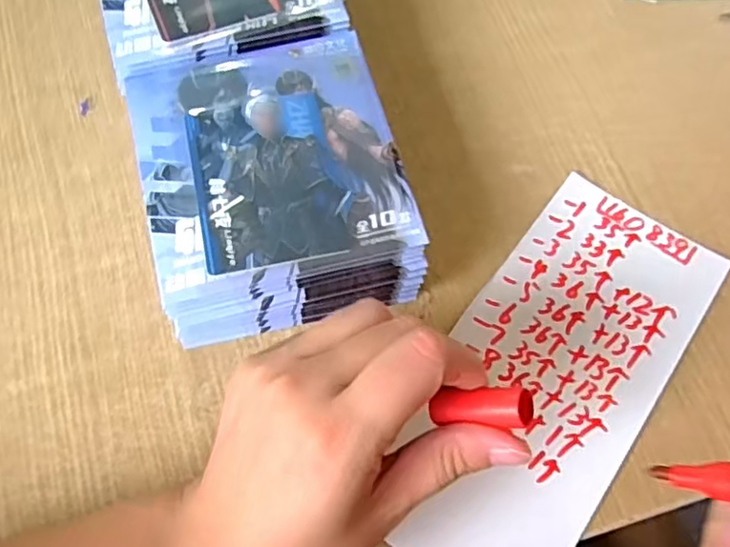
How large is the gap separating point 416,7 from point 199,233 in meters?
0.236

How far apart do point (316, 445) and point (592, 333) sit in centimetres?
19.2

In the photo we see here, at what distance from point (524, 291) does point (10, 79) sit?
33.9 centimetres

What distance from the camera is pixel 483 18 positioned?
1.375 ft

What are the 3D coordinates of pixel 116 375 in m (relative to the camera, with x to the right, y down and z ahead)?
(-0.130, 0.054, 0.314)

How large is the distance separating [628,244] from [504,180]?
78 mm

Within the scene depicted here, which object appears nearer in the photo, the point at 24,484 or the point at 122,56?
the point at 24,484

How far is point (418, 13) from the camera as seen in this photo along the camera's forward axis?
0.422 metres

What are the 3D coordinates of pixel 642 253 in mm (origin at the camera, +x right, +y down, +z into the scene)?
(155, -11, 358)

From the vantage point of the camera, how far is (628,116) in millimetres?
395

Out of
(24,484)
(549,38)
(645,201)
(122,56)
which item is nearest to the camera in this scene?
(24,484)

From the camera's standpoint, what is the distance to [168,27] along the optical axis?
32.9 cm

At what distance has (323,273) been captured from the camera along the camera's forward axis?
0.299 m

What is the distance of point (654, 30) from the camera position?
0.420m

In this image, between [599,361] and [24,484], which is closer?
[24,484]

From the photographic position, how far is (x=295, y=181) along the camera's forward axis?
1.001ft

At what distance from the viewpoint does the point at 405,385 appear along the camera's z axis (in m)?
0.209

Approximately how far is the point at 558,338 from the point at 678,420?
7.1cm

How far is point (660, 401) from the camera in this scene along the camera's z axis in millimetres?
328

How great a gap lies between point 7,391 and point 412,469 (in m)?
0.215

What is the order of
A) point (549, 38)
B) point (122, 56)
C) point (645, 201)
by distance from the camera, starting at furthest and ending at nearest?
point (549, 38) → point (645, 201) → point (122, 56)

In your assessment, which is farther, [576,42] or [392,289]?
[576,42]

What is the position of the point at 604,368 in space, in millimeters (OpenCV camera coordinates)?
(125, 50, 332)
